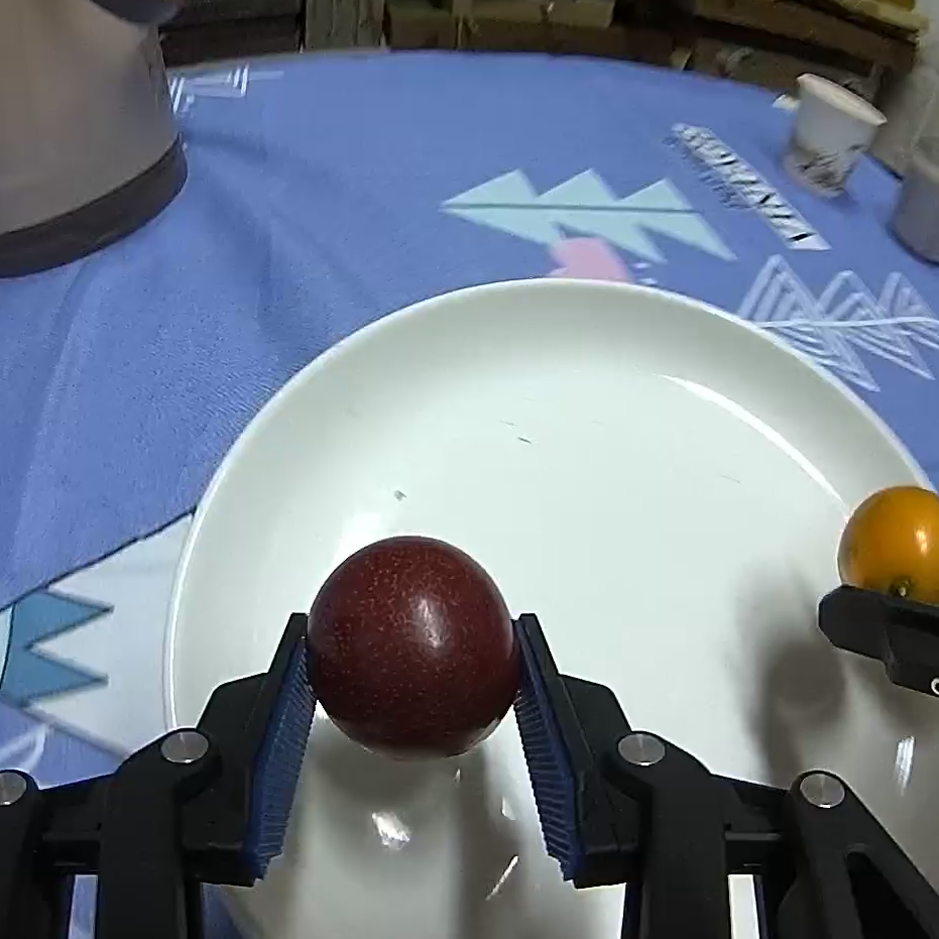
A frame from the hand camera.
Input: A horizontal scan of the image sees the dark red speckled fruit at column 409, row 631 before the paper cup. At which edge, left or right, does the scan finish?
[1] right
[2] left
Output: [1]
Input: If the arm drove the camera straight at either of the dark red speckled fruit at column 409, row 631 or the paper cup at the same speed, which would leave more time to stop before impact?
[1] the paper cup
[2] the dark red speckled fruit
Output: [1]
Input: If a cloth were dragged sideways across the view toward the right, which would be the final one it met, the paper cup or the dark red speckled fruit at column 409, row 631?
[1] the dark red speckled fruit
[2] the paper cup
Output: [2]
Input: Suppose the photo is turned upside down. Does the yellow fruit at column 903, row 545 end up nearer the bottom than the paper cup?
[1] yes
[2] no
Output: [2]
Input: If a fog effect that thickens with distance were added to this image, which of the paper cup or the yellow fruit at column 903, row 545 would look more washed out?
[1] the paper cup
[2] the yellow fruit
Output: [1]
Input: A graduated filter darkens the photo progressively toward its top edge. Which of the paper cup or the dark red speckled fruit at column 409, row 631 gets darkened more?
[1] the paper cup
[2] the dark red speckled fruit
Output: [1]
